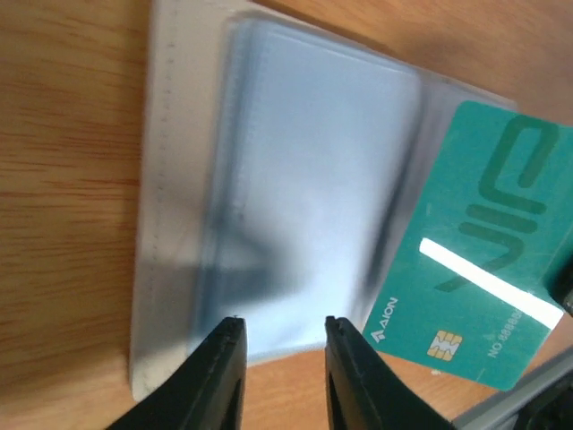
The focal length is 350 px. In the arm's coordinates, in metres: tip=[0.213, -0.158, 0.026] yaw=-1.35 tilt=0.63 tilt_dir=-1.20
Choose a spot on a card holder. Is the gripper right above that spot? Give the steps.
Card holder: pixel (304, 178)
Going straight down, the gripper lands at: (261, 312)
Offset right in the picture ≈ 0.014 m
Offset up in the picture ≈ 0.040 m
Picture right, in the arm's axes = (cos(yaw), sin(yaw)) = (cos(-1.35), sin(-1.35)) = (0.219, -0.976)
Picture up, in the arm's axes = (-sin(yaw), cos(yaw)) = (0.976, 0.219)
Move = offset right × picture right + offset up × picture up = 0.014 × (0.219, -0.976) + 0.040 × (0.976, 0.219) = (0.042, -0.005) m
Target = tip + move = (0.213, -0.158) + (0.042, -0.005) = (0.255, -0.163) m
Length of the move = √(0.042² + (-0.005)²) = 0.042 m
Lined up (within 0.02 m)? 0.042 ≥ 0.02, so no
